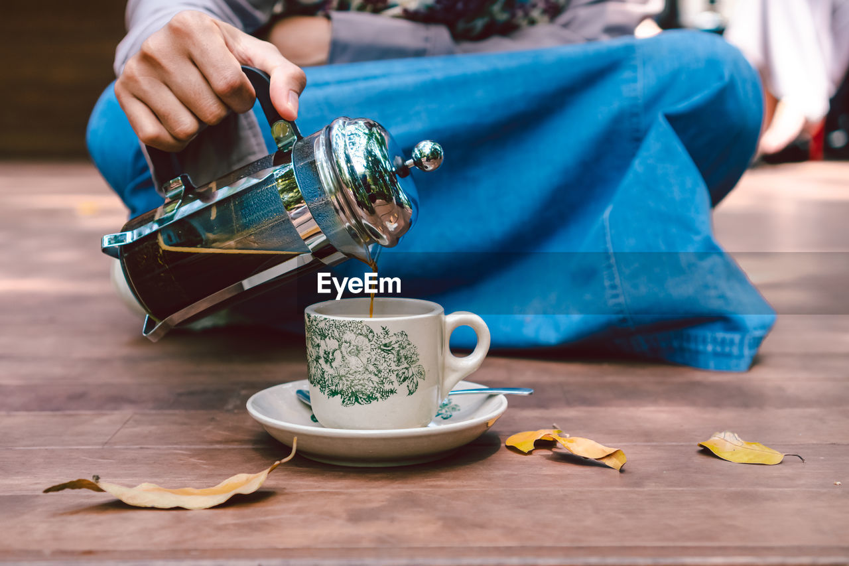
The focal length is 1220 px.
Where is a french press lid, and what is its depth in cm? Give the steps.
Location: (373, 177)
Opposite edges: (343, 117), (404, 233)
Span in pixels = √((404 − 343)² + (233 − 117)²) = 131 px
Real span ≈ 7.4 cm
Depth = focal length × real span ÷ span in pixels = 1220 × 7.4 ÷ 131 = 68.9 cm
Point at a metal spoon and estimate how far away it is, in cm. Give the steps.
Location: (485, 391)
Opposite edges: (296, 394), (532, 391)
Span in pixels = √((532 − 296)² + (394 − 391)²) = 236 px
Real span ≈ 14.5 cm
Depth = focal length × real span ÷ span in pixels = 1220 × 14.5 ÷ 236 = 75.0 cm
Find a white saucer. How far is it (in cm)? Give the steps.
Location: (375, 442)
Opposite edges: (249, 412), (491, 425)
Span in pixels = √((491 − 249)² + (425 − 412)²) = 242 px
Real span ≈ 13.7 cm
Depth = focal length × real span ÷ span in pixels = 1220 × 13.7 ÷ 242 = 69.1 cm
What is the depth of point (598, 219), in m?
0.976
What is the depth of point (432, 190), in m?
1.005
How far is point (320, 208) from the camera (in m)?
0.697
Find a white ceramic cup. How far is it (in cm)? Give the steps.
Location: (384, 361)
Opposite edges: (309, 373), (487, 344)
Span in pixels = √((487 − 309)² + (373 − 344)²) = 180 px
Real span ≈ 10.2 cm
Depth = focal length × real span ÷ span in pixels = 1220 × 10.2 ÷ 180 = 69.1 cm
